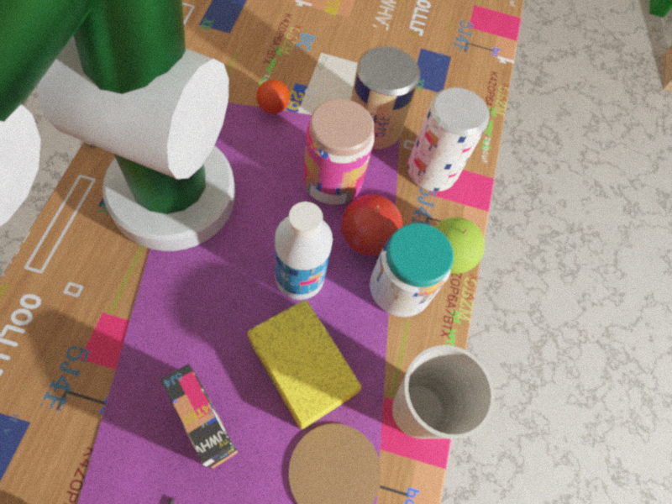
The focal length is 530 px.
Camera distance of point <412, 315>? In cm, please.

It's roughly 60.3 centimetres from the lens.

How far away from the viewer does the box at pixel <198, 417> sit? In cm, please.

Roughly 46.4 centimetres from the viewpoint.

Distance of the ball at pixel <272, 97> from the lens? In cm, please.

That's 66.6 centimetres.

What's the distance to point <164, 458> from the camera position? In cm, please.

It's 51.3 centimetres away.

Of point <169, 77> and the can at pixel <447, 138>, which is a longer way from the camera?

That would be the can at pixel <447, 138>.

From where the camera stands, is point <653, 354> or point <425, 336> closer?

Closer: point <425, 336>

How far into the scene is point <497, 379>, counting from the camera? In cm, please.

I'd estimate 144.9 centimetres.

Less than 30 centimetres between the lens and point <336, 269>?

No

